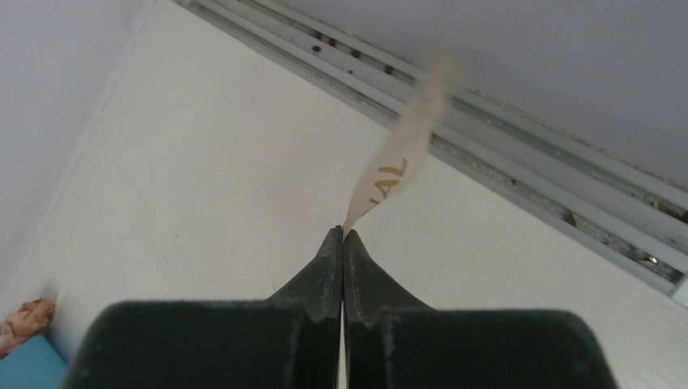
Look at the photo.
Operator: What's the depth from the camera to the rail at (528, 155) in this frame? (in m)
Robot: 0.238 meters
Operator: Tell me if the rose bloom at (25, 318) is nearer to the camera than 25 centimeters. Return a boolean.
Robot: false
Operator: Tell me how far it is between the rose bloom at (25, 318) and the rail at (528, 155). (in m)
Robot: 0.612 meters
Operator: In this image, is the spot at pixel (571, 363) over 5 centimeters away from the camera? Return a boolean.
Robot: false
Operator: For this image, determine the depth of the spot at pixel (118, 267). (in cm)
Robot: 41.7 centimeters
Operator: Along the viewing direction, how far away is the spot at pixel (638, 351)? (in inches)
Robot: 7.3 inches
